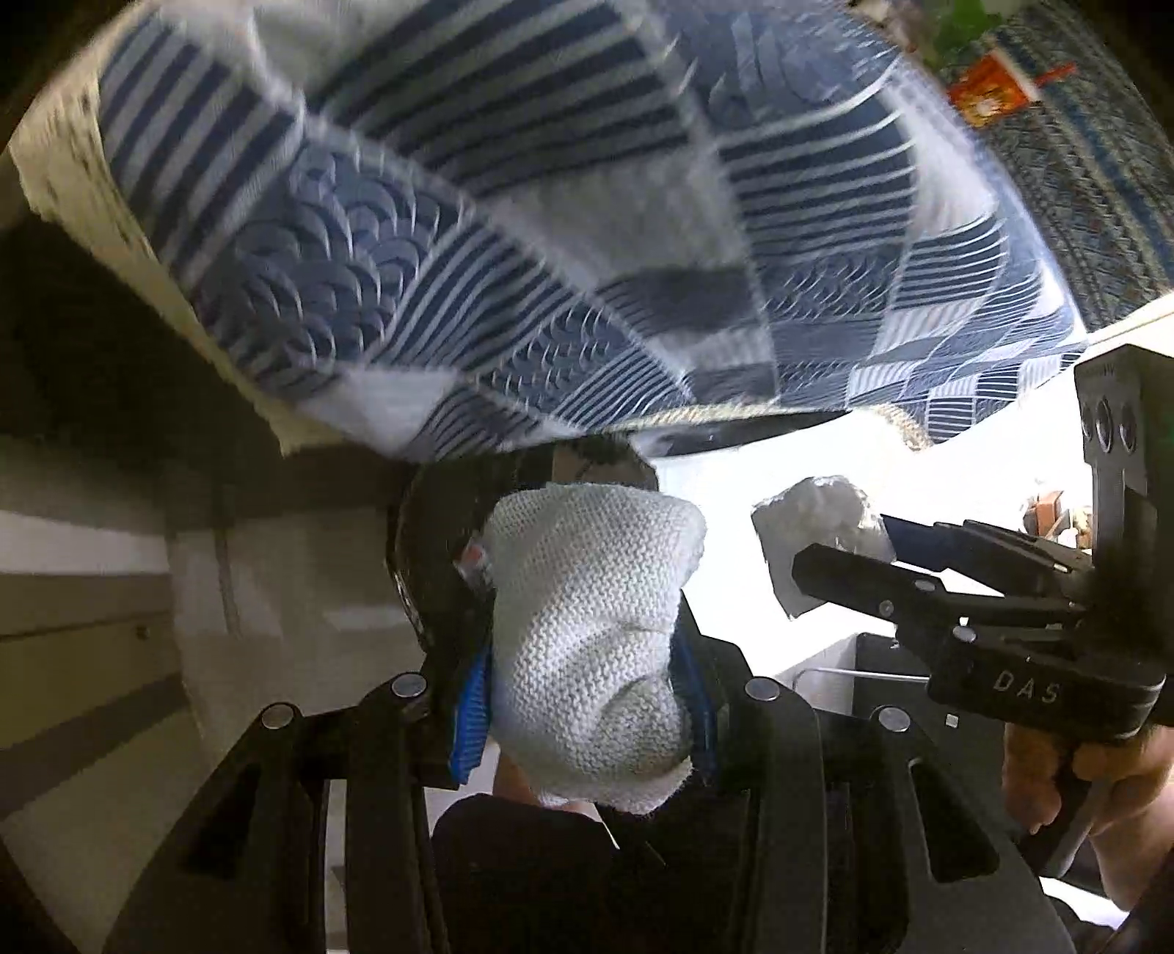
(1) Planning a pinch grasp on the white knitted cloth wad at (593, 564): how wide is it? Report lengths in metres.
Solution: 0.037m
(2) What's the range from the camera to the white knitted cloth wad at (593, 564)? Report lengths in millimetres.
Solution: 92mm
